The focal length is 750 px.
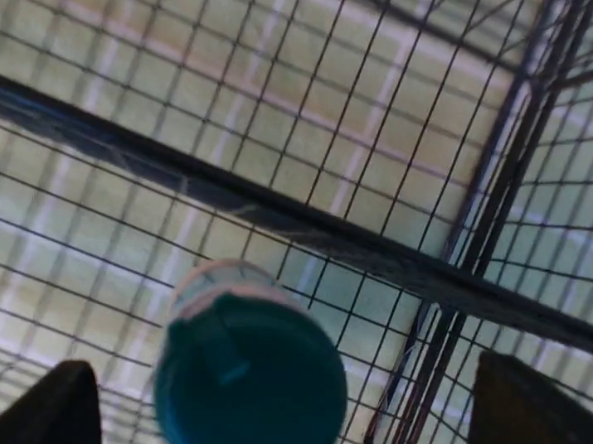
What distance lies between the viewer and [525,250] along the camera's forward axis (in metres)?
0.299

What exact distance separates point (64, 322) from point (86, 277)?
1.9 cm

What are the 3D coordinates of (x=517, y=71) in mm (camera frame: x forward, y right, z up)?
(294, 85, 58)

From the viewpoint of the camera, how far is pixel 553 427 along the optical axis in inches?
3.59

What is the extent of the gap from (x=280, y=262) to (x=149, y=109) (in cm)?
7.5

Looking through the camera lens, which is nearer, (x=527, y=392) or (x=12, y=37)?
(x=527, y=392)

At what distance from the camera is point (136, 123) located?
0.895 feet

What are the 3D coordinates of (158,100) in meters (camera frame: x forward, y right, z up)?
(0.273, -0.050, 0.045)

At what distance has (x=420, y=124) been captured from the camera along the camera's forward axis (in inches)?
11.35

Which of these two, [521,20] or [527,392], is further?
[521,20]

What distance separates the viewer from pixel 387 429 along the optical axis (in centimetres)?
29.3

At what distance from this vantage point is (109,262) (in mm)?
275

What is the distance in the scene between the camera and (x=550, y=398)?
0.099 meters

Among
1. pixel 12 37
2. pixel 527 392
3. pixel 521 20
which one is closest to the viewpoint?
pixel 527 392

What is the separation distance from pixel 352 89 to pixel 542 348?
12.7cm

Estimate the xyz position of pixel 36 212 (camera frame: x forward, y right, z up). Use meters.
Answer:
(0.270, -0.094, 0.003)

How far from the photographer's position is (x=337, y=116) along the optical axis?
282 mm

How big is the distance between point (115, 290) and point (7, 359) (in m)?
0.047

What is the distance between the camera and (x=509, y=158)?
11.65 inches

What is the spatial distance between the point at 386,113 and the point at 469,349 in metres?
0.094

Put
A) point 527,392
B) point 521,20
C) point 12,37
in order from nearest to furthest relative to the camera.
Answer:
point 527,392 → point 12,37 → point 521,20

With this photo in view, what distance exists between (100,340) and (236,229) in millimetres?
65
